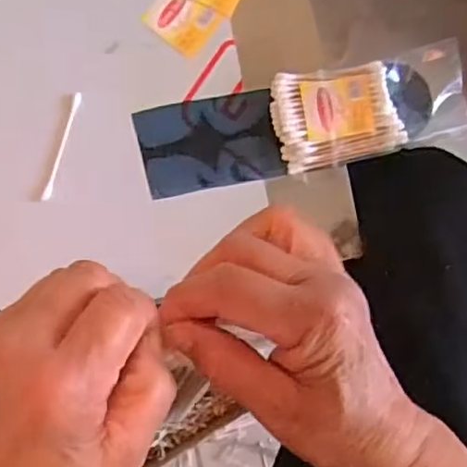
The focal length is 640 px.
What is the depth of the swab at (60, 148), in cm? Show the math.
Opposite edges: (79, 92), (44, 201)
True size ≈ 7.3 cm
Apparent size = √((79 − 44)² + (201 − 92)²) = 114 px
Depth = focal length × true size / apparent size = 640 × 7.3 / 114 = 41.0 cm
